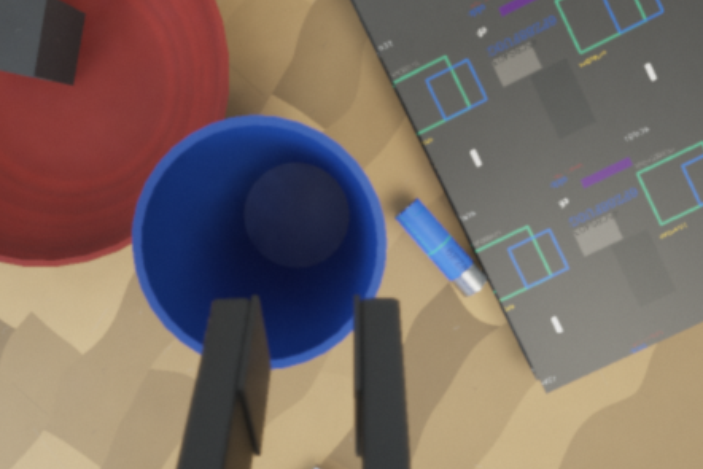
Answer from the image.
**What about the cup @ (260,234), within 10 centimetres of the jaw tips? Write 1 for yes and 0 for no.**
0

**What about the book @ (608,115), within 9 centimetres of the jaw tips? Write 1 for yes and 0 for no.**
0

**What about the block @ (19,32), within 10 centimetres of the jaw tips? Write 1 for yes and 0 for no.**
0

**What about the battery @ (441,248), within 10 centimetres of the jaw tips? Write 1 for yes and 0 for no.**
0

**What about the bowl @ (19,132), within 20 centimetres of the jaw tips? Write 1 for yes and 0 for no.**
0

